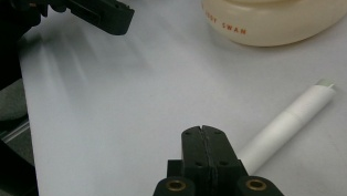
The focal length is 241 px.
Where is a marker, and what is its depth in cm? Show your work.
Pixel: (286, 125)
Endpoints: (278, 115), (295, 134)
Apparent span = √((295 − 278)² + (134 − 115)²) = 25 px
Actual span ≈ 1.3 cm
Depth = focal length × actual span / apparent span = 241 × 1.3 / 25 = 12.5 cm
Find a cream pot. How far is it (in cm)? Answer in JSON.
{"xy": [279, 19], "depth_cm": 13.5}
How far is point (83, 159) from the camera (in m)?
0.164
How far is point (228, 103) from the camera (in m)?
0.151
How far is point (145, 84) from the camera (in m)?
0.182
